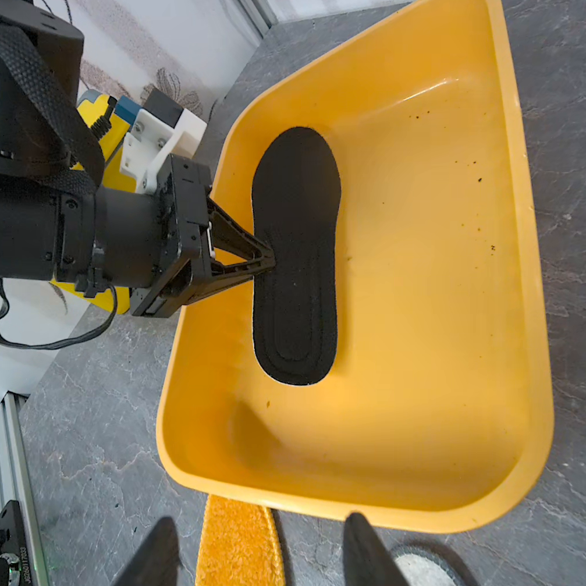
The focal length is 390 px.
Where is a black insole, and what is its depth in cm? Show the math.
Position in the image: (297, 186)
Edge pixels: (296, 127), (296, 384)
Size in pixels = 384 - 127 = 257 px
Physical size ≈ 24.1 cm
Distance = focal length * physical size / size in pixels = 390 * 24.1 / 257 = 36.6 cm
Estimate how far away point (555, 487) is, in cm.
20.2
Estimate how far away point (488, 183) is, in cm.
28.2
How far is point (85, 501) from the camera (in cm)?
43.7
